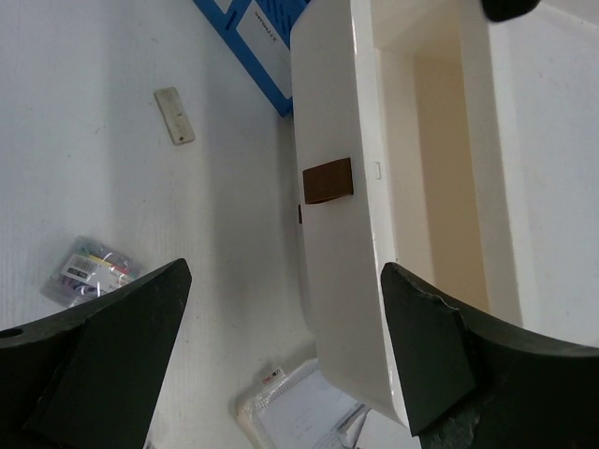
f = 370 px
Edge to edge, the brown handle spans 2.1 centimetres.
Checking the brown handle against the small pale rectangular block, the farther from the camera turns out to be the small pale rectangular block.
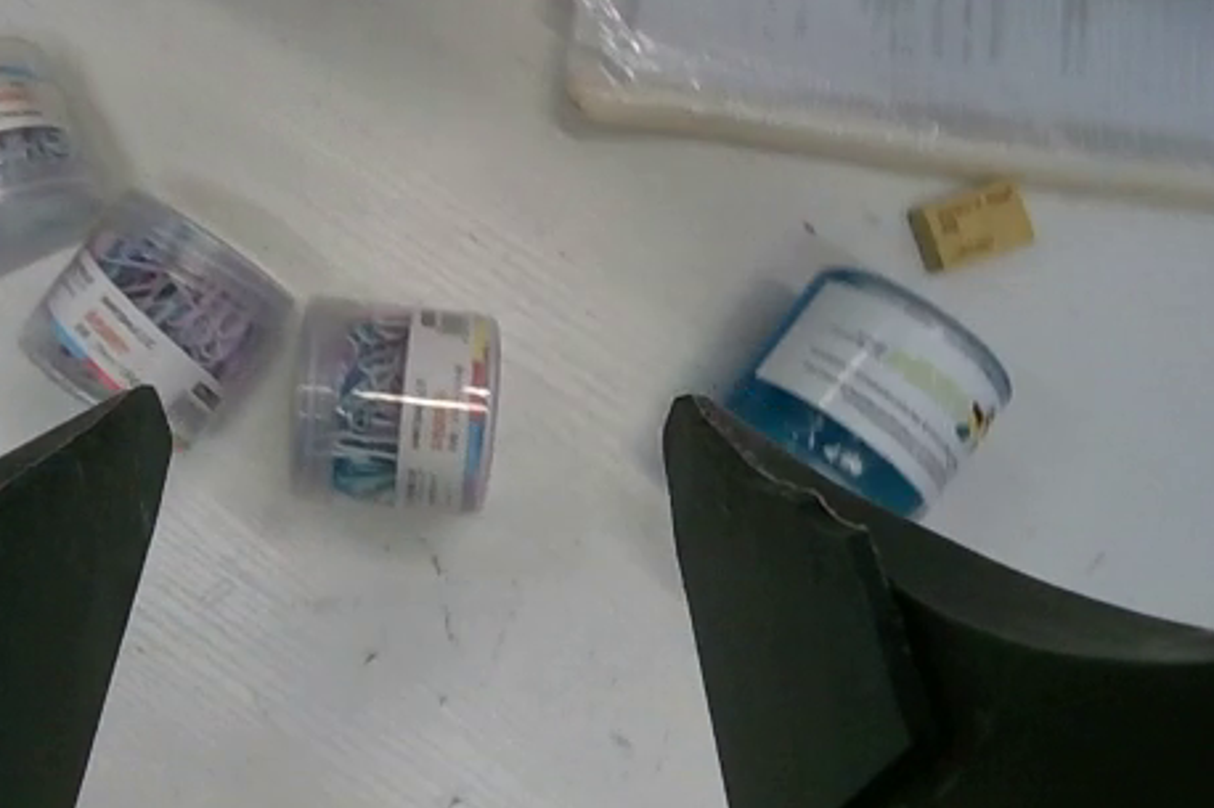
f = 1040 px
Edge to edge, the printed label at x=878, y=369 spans 3.6 centimetres.
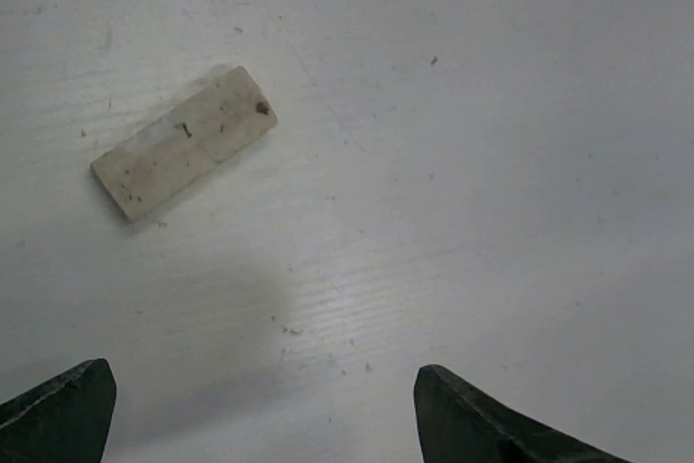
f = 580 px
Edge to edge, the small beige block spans 2.0 centimetres.
